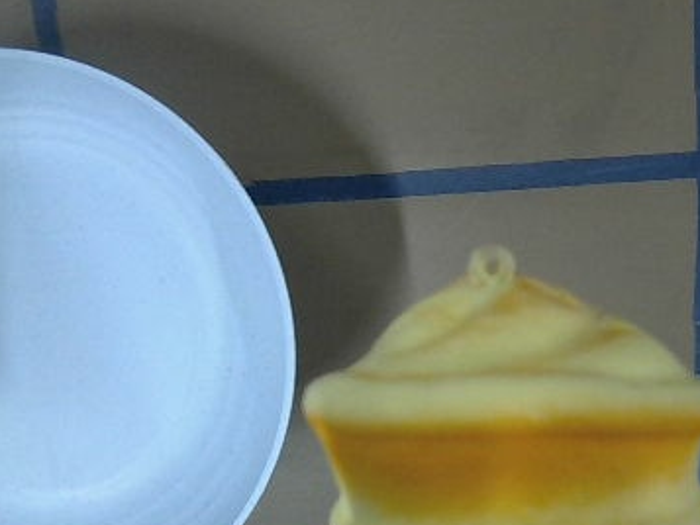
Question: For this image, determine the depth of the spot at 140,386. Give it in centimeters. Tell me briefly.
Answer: The spot at 140,386 lies at roughly 38.8 centimeters from the camera.

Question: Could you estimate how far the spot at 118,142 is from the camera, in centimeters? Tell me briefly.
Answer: Seen from the camera, the spot at 118,142 lies at a depth of 35.1 centimeters.

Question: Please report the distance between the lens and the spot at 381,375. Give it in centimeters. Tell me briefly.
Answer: Relative to the camera, the spot at 381,375 sits at a depth of 11.7 centimeters.

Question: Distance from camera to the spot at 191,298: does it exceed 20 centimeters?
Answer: Yes.

